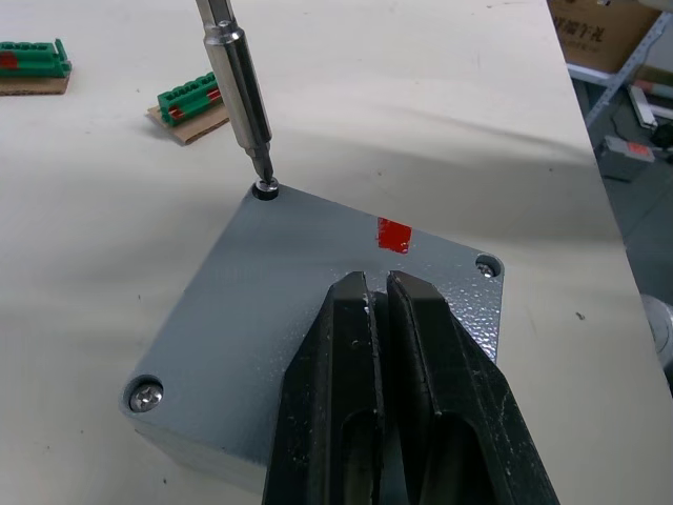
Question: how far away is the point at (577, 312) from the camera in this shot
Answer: roughly 17.8 centimeters

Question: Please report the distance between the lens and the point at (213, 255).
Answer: roughly 10.7 centimeters

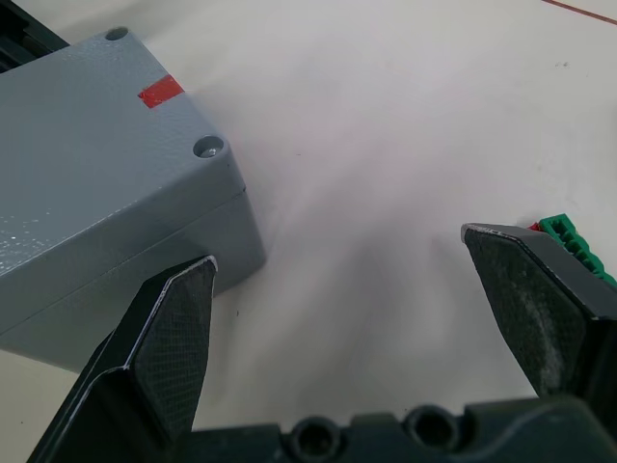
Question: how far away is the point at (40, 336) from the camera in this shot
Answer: roughly 8.6 centimeters

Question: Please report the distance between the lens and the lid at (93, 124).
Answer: roughly 9.0 centimeters

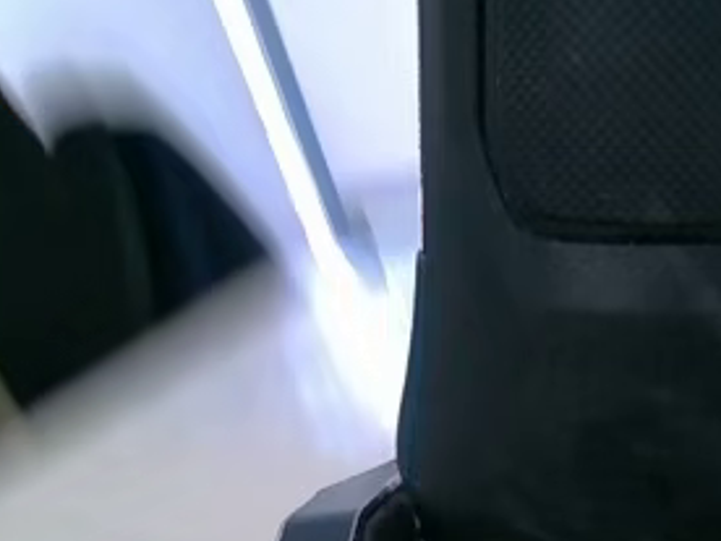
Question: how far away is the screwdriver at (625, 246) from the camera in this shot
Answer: roughly 7.0 centimeters

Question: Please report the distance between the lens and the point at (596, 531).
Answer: roughly 7.2 centimeters

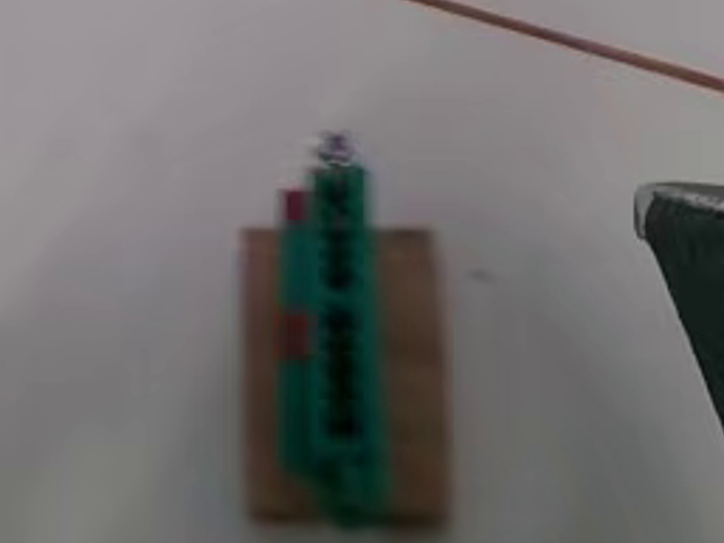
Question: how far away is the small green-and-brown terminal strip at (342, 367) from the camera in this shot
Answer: roughly 12.0 centimeters

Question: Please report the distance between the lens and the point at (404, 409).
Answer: roughly 12.3 centimeters

